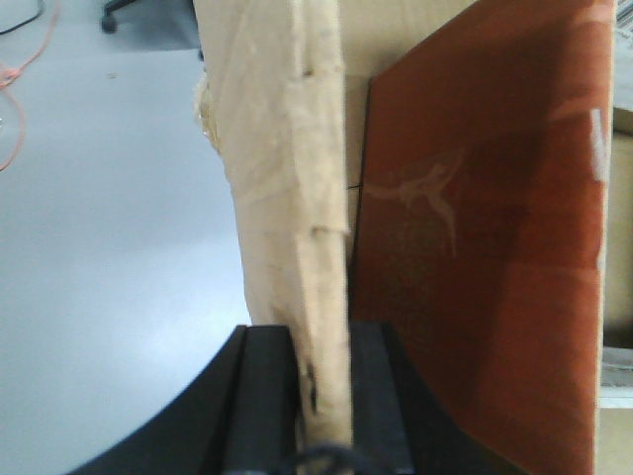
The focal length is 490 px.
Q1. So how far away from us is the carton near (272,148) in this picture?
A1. Roughly 106 mm

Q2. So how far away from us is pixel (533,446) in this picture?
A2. Roughly 184 mm

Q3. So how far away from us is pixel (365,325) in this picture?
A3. Roughly 101 mm

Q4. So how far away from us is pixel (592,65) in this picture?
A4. Roughly 167 mm

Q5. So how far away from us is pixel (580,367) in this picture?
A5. Roughly 163 mm

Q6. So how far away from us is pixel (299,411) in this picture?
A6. Roughly 90 mm

